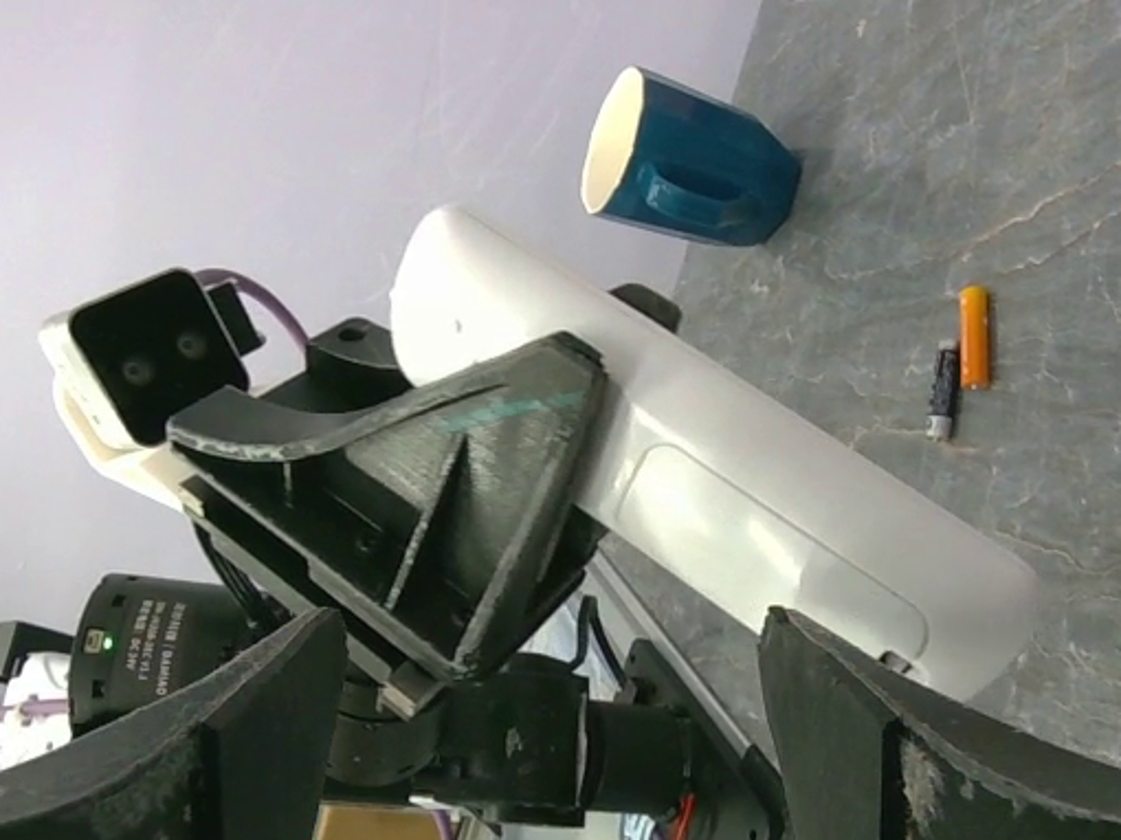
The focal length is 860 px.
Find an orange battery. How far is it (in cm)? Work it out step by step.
Position in the image: (972, 300)
Edges: (975, 286), (975, 388)
Size in pixels = 388 - 286 = 102 px
Real size ≈ 4.3 cm
Depth = focal length × real size / size in pixels = 860 × 4.3 / 102 = 36.3 cm
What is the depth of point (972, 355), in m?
0.346
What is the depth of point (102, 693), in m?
0.261
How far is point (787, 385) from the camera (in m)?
0.483
